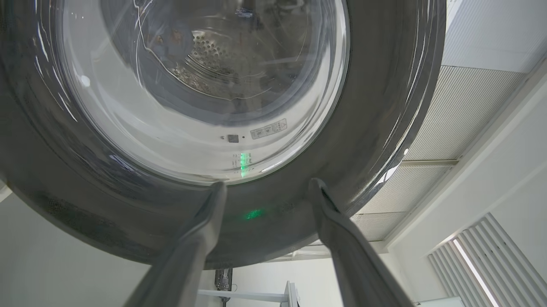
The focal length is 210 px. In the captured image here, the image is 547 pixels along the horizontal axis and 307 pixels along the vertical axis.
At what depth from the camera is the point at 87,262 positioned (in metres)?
0.58

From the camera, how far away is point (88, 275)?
585mm

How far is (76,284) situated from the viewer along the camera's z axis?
1.762ft

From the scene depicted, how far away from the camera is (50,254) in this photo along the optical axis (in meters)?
0.47

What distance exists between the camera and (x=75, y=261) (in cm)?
54.1
